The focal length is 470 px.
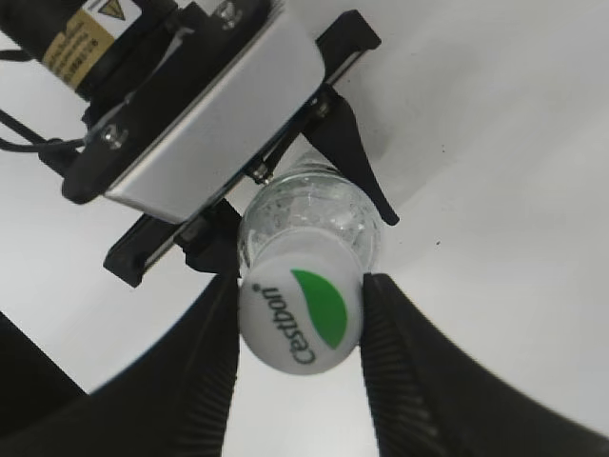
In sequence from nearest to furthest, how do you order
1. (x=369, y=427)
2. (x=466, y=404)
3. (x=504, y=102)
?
(x=466, y=404) → (x=504, y=102) → (x=369, y=427)

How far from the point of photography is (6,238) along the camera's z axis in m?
0.309

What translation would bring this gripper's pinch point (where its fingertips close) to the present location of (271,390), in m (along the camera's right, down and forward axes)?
(-0.022, 0.094, 0.189)

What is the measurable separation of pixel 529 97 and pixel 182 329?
0.248 m

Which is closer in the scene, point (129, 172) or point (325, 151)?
point (129, 172)

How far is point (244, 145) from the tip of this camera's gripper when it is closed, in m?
0.046

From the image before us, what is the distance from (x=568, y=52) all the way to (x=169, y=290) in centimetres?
27.6

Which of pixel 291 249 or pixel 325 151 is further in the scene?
pixel 325 151

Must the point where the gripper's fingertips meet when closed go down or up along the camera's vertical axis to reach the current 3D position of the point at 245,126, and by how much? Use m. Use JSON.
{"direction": "up", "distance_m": 0.048}

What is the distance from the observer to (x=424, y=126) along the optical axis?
27.5cm

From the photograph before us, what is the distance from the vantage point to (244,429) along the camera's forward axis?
12.49 inches

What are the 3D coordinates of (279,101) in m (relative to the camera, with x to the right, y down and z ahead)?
(-0.007, -0.029, 0.124)

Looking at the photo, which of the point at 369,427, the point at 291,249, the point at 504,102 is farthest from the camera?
the point at 369,427

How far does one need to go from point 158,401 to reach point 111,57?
5.55 inches

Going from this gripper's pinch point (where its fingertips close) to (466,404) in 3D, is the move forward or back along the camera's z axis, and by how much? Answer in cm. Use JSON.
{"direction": "back", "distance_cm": 5.4}

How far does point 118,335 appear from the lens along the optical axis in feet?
1.030

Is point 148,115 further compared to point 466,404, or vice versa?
point 148,115

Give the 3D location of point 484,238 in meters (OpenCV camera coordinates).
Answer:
(0.107, 0.017, 0.282)

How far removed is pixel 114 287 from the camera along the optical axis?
30.8 centimetres

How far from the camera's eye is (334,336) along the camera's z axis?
0.355 feet

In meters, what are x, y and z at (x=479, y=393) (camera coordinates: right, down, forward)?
(0.026, 0.027, 0.070)

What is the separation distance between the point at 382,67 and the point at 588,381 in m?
0.227

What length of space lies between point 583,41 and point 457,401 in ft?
0.858

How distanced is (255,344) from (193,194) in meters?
0.044

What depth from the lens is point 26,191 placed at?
0.991ft

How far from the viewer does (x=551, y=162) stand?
0.892ft

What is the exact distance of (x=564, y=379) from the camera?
0.955ft
